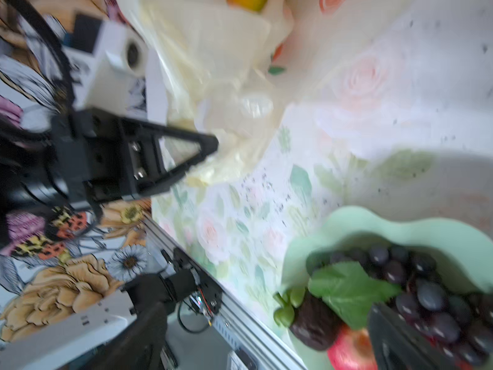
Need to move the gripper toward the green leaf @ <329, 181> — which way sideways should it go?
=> Right.
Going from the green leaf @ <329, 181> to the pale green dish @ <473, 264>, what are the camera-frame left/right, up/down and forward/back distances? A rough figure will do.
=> 7 cm to the right, then 6 cm down, then 11 cm back.
